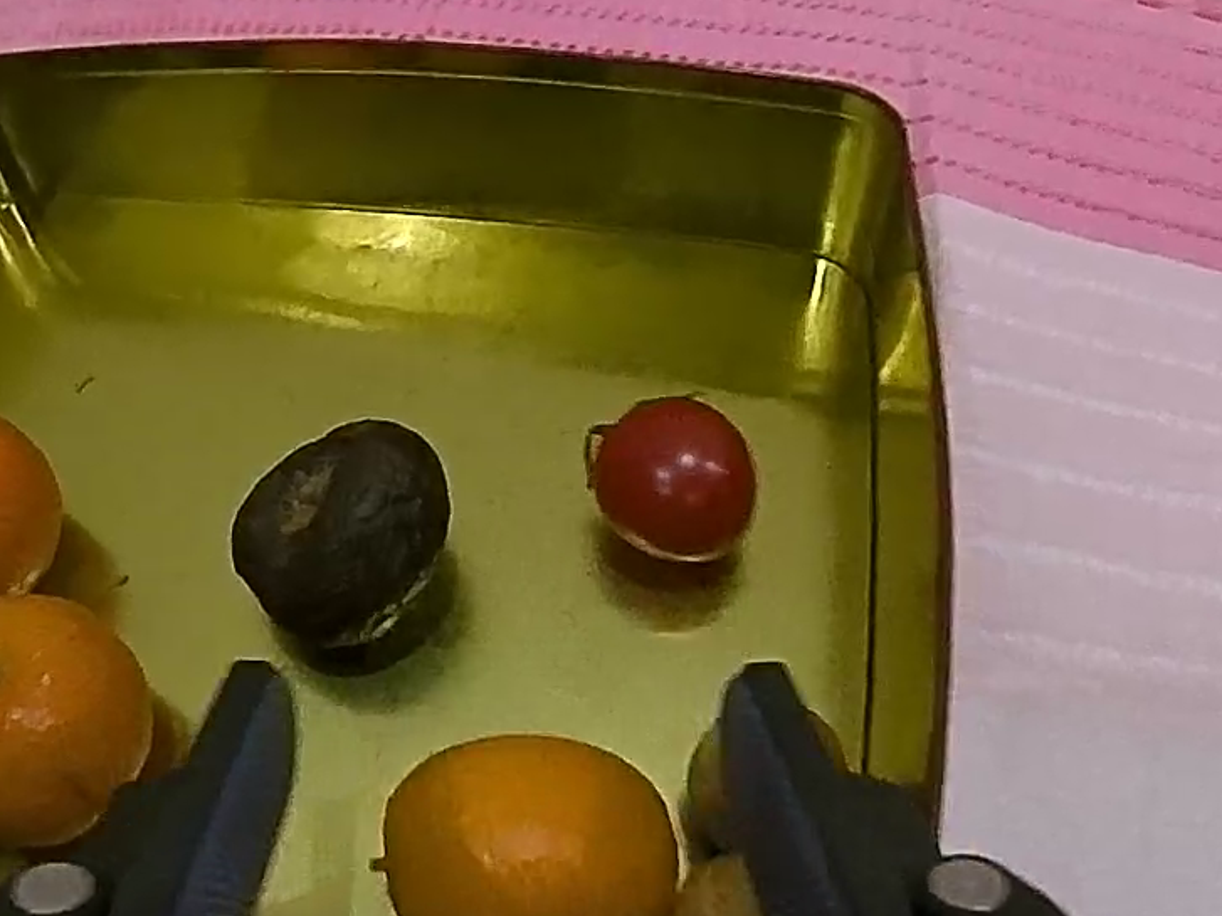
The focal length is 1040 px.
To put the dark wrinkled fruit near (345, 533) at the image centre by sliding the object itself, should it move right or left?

right

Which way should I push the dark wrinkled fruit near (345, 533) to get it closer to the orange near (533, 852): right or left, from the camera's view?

right

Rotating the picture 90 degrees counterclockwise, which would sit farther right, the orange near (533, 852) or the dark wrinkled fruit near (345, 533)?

the orange

